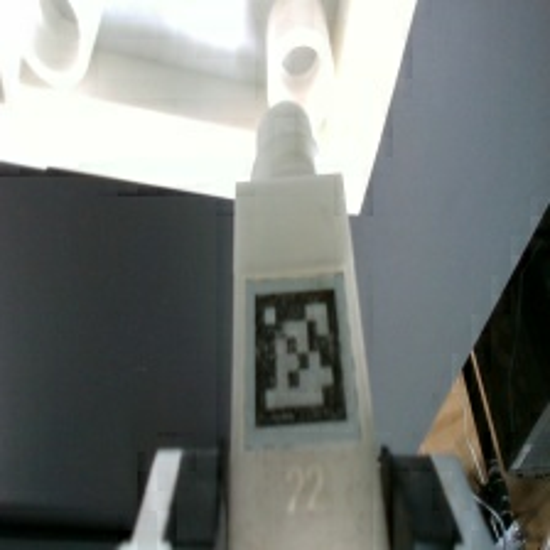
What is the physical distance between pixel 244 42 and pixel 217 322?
13.9 centimetres

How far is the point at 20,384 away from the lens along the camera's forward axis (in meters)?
0.323

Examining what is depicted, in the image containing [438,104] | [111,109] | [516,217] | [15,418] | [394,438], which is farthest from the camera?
[394,438]

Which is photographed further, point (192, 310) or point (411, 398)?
point (411, 398)

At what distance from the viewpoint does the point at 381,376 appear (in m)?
0.346

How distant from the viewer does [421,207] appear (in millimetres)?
264

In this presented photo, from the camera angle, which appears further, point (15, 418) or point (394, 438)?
point (394, 438)

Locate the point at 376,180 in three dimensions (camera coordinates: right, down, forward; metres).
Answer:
(0.064, -0.033, 0.252)

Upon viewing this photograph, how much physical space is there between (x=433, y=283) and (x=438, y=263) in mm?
12

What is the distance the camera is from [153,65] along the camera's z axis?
0.202 meters

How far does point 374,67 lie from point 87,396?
0.932ft

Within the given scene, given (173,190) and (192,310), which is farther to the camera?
(192,310)

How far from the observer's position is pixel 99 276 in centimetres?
27.5

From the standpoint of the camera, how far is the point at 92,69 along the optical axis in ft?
0.626

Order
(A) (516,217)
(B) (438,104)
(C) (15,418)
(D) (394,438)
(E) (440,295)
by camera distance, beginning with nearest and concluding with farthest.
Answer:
(B) (438,104) → (A) (516,217) → (E) (440,295) → (C) (15,418) → (D) (394,438)

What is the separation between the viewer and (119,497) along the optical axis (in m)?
0.418

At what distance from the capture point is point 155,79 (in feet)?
0.649

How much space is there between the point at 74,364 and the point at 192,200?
0.145 metres

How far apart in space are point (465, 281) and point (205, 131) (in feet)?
0.692

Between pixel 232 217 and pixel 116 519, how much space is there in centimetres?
29.5

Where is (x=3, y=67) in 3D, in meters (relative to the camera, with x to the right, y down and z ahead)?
(-0.126, -0.052, 0.177)

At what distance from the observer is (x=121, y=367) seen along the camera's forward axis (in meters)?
0.321

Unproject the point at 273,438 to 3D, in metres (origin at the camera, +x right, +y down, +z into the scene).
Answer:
(-0.001, 0.018, 0.075)
